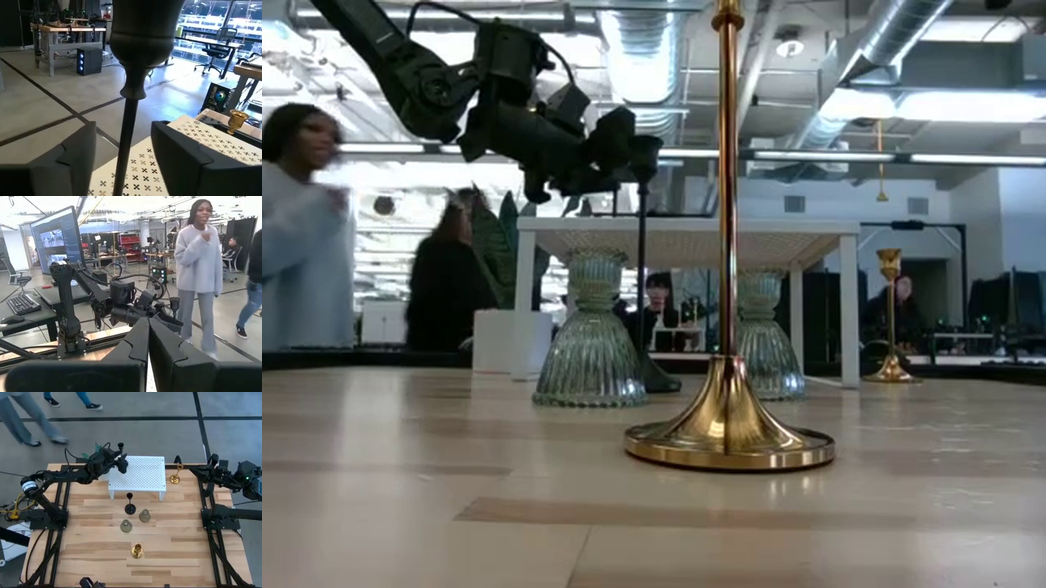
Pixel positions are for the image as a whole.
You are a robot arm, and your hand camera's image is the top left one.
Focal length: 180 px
(1) Say whether the arm needs to shift left or right to align with the cup located at column 236, row 120.
Solution: right
(2) With 0.45 meters more along my pointing direction, would I still be short of the cup located at column 236, row 120? Write 1 for yes and 0 for no.
Solution: 0
